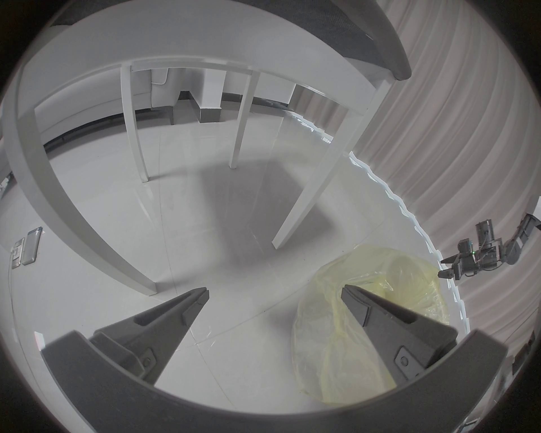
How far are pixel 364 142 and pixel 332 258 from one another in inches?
48.01

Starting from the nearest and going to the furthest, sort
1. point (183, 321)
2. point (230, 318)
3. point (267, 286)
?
1. point (183, 321)
2. point (230, 318)
3. point (267, 286)

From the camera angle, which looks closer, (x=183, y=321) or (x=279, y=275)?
(x=183, y=321)

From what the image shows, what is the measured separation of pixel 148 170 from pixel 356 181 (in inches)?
44.89

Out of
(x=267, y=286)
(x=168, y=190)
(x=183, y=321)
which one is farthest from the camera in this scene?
(x=168, y=190)

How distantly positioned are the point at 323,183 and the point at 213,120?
92.9 centimetres

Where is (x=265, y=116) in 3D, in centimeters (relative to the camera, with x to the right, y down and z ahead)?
(-5.1, -94.7, 120.4)

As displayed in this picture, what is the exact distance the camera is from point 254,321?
27.2 cm

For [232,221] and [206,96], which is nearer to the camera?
[232,221]

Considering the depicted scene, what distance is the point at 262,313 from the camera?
287 millimetres

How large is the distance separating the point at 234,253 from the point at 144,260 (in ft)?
0.733

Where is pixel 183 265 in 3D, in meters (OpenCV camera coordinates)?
(-0.202, 0.111, 0.297)

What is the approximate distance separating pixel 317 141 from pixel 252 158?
0.847 metres

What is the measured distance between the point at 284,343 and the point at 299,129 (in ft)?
4.912

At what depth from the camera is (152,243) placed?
298mm

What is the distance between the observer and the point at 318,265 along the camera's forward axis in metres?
0.408

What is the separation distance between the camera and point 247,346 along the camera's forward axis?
235mm

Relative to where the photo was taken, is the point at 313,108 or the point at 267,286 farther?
the point at 313,108

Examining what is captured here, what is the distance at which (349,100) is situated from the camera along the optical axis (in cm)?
11.4

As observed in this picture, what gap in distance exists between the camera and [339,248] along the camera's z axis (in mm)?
472

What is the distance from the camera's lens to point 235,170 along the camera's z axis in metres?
0.560

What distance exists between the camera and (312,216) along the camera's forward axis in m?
0.530

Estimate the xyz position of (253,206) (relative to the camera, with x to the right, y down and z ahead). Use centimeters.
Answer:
(-5.8, -3.7, 47.3)
